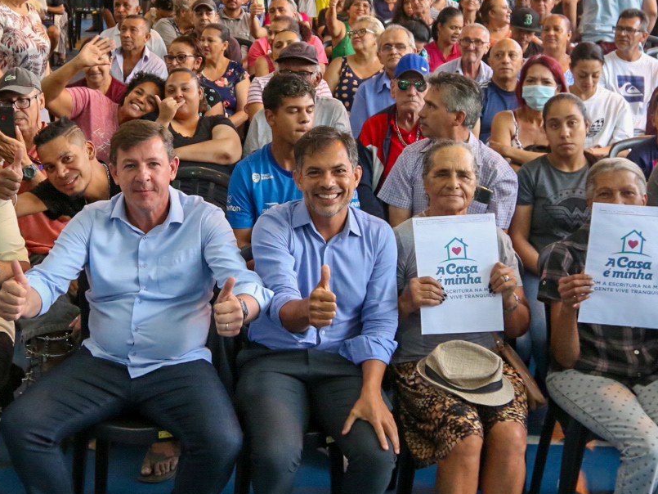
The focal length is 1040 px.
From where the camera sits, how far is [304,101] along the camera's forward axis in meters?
3.75

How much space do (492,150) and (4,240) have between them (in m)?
1.90

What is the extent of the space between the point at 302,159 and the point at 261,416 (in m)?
0.79

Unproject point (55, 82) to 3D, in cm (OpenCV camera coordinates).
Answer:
(-137, -83, 507)

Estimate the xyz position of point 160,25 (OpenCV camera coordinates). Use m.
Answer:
(-1.18, -1.55, 7.15)

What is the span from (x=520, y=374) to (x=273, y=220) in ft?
3.05

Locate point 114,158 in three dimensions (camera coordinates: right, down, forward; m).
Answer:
(-0.66, -0.27, 3.13)

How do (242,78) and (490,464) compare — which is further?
(242,78)

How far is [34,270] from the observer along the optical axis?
310 centimetres

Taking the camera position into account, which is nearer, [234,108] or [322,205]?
[322,205]

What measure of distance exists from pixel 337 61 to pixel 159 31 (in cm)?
174

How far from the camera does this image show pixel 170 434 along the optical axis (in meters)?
3.13

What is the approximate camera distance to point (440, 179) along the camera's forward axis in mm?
3323

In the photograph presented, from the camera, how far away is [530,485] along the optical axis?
382 cm

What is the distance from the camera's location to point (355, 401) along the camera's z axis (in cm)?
317

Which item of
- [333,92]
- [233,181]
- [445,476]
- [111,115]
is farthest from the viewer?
[333,92]

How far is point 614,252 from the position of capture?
3.21 m

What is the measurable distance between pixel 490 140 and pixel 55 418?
2733mm

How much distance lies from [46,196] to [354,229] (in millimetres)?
1235

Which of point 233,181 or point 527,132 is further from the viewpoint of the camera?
point 527,132

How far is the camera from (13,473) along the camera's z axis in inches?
146

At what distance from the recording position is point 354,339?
3288 mm

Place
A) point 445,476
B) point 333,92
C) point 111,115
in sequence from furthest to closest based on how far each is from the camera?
point 333,92 > point 111,115 > point 445,476
